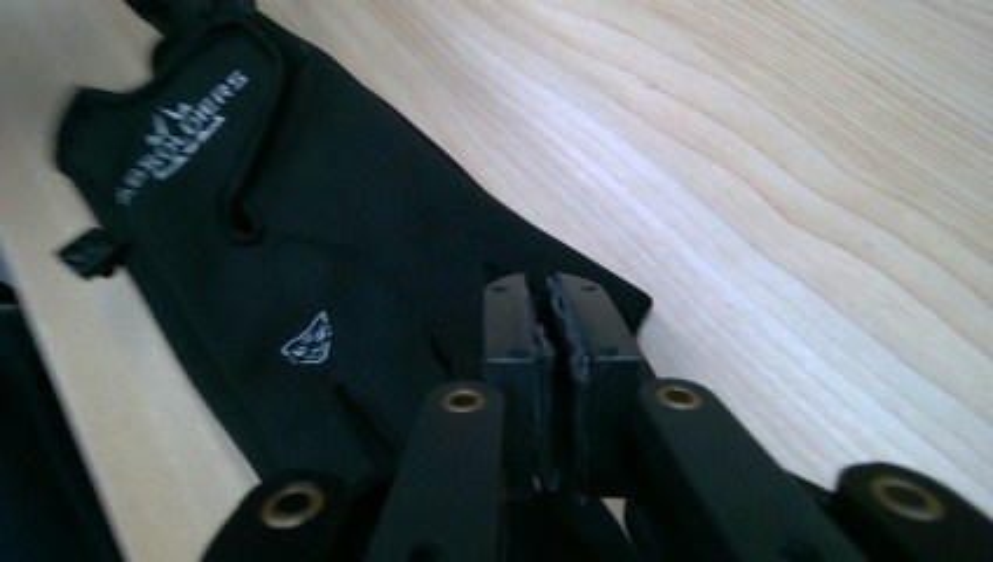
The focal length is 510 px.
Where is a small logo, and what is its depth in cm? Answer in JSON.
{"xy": [305, 340], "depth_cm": 16.7}
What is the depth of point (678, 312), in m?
0.16
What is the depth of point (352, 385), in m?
0.16
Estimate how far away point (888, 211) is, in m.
0.16
